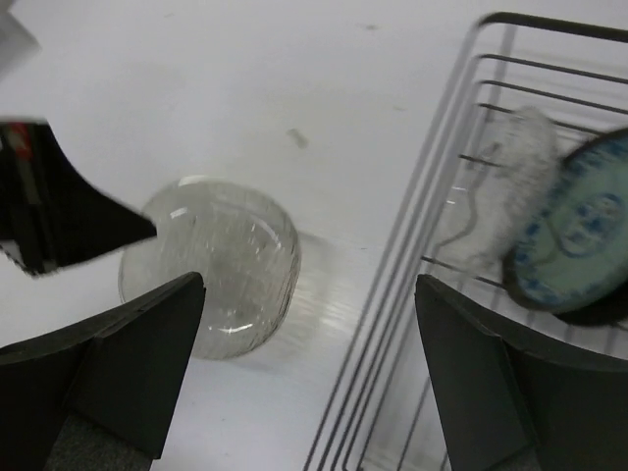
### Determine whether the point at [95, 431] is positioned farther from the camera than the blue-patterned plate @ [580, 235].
no

